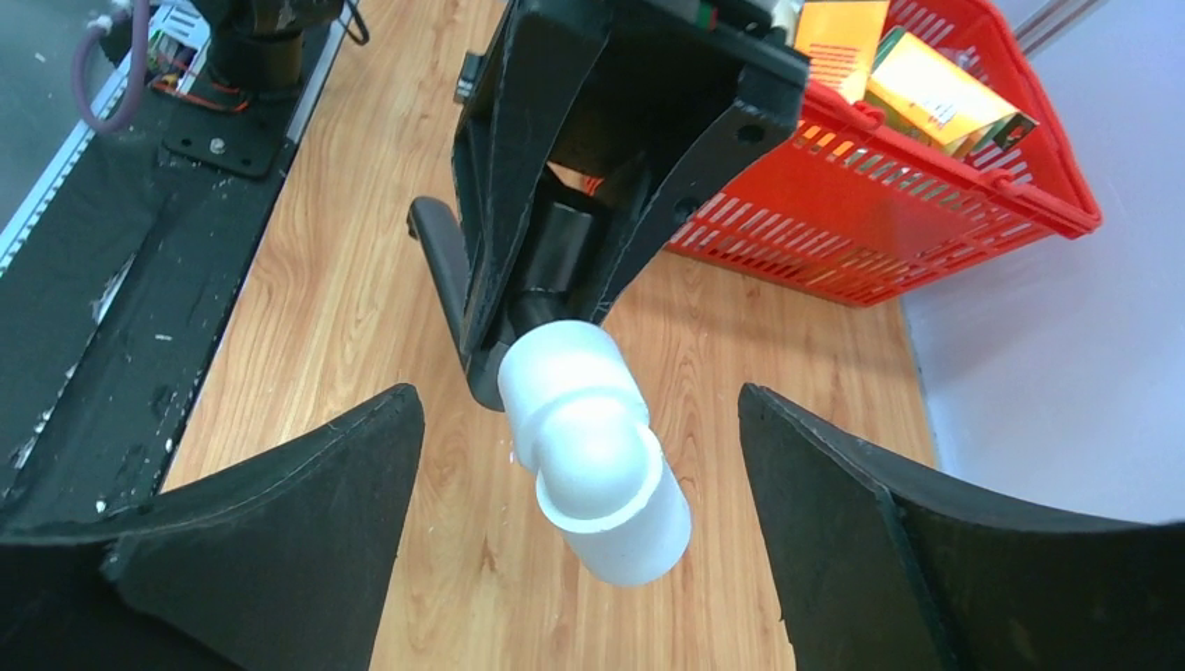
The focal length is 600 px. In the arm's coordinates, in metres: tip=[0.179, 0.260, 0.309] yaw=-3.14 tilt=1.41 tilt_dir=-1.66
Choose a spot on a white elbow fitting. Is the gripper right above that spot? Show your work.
White elbow fitting: pixel (611, 496)
Spot straight below the gripper: (562, 404)
Error right in the picture ≈ 0.010 m
Error up in the picture ≈ -0.024 m
Picture right, in the arm's axes = (cos(yaw), sin(yaw)) = (cos(-3.14), sin(-3.14)) = (-1.000, -0.002)
Picture up, in the arm's axes = (-sin(yaw), cos(yaw)) = (0.002, -1.000)
Move = error right × picture right + error up × picture up = 0.010 × (-1.000, -0.002) + (-0.024) × (0.002, -1.000) = (-0.010, 0.024) m
New position = tip + move = (0.179, 0.260) + (-0.010, 0.024) = (0.169, 0.284) m
Length of the move = √((-0.010)² + 0.024²) = 0.026 m
Lined up (within 0.02 m)? 0.026 ≥ 0.02, so no
